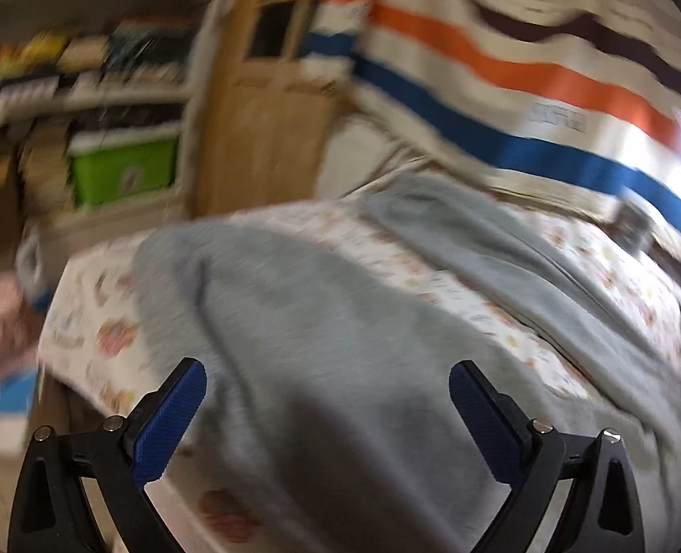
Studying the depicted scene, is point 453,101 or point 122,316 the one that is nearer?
point 122,316

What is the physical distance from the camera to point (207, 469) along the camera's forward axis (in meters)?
0.11

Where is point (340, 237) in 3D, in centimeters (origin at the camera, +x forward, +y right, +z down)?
(37.3, 0.0, -4.9)

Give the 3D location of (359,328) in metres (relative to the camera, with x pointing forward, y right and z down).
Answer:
(0.206, 0.014, 0.036)

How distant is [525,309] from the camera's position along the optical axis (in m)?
0.30

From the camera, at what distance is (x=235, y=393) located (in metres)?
0.14

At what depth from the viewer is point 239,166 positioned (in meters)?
1.06

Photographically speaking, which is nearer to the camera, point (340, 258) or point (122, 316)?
point (122, 316)

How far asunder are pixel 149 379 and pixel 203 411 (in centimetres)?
4.4

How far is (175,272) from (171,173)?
109.2 centimetres

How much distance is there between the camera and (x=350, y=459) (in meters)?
0.13

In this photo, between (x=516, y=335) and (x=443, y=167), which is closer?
(x=516, y=335)

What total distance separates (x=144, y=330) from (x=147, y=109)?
3.414ft

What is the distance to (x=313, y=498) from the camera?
0.352ft

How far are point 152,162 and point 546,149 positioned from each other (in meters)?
1.19

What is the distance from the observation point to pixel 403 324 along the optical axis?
8.69 inches

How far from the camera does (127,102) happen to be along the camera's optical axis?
662 millimetres

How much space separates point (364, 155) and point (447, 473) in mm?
578

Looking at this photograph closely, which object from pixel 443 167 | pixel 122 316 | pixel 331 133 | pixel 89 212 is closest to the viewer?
pixel 122 316

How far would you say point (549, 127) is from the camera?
1.145ft

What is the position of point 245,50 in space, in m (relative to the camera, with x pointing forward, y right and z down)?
(0.864, -0.365, -0.899)

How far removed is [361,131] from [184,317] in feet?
1.85

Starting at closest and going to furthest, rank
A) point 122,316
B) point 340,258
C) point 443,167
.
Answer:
point 122,316 → point 340,258 → point 443,167
